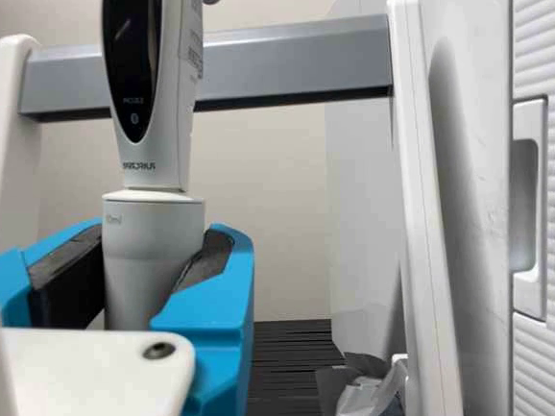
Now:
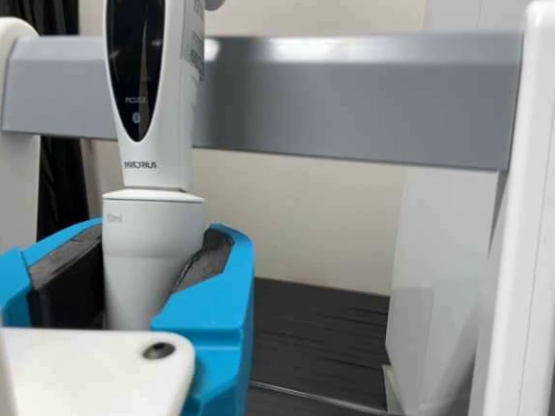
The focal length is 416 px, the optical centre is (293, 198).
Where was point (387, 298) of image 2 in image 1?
[328, 320]
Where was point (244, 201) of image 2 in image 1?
hidden
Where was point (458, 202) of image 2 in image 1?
[371, 174]
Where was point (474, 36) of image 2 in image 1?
[361, 18]
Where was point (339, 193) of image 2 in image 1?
[272, 238]
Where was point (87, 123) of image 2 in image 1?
[99, 100]
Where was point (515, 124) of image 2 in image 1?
[391, 60]
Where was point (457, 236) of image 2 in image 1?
[375, 198]
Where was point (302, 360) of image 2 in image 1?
[261, 377]
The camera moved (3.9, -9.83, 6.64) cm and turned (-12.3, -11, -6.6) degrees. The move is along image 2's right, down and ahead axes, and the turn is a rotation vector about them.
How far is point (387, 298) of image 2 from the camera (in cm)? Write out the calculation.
In image 1: (328, 320)
Lens distortion: small
With the camera's turn undone = (328, 320) rotated by (12.3, 11, 6.6) degrees = (399, 237)
Shift in y = 237 - 298 = -61 px
Pixels from centre = 237 - 198 = 39 px
Depth = (focal length * move down - pixels from centre * move ahead) / shift = (416 * (-9.83) - 39 * 6.64) / (-61) = (-4089.28 - 258.96) / (-61) = -4348.24 / (-61) = 71.3 cm
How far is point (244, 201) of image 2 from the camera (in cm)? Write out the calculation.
In image 1: hidden, so can't triangulate
Depth by eye: about 93.3 cm
